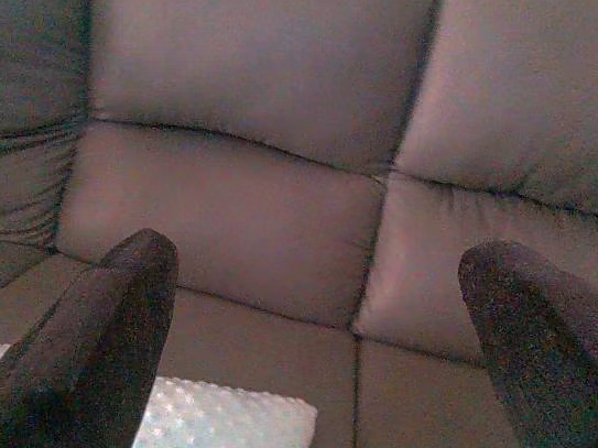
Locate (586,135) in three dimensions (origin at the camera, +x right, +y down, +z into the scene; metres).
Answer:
(0.416, -0.128, 0.662)

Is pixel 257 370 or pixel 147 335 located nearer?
pixel 147 335

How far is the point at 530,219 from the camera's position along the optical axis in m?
0.737

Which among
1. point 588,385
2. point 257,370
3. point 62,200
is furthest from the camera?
point 62,200

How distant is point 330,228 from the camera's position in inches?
29.73

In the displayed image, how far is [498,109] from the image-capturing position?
668 mm

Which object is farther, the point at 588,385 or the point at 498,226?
the point at 498,226

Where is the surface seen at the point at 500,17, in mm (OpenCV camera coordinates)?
(284, -292, 641)

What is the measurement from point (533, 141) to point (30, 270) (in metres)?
0.823

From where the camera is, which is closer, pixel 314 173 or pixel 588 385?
pixel 588 385

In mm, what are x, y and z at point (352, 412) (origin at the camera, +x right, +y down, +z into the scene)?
(74, 258, 608)

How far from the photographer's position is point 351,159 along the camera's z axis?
0.754 meters

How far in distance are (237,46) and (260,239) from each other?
0.303 metres

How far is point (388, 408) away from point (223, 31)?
23.59 inches

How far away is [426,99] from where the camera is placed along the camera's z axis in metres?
0.693

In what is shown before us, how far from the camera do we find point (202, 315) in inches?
27.70

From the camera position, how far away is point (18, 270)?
71.5cm

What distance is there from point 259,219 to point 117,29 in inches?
14.93

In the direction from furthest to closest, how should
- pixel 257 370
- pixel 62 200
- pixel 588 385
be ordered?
pixel 62 200 > pixel 257 370 > pixel 588 385

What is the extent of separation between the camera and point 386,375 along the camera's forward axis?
26.80 inches

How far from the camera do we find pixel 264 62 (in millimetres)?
679

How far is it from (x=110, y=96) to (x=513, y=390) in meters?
0.809

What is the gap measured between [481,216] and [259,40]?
450 millimetres
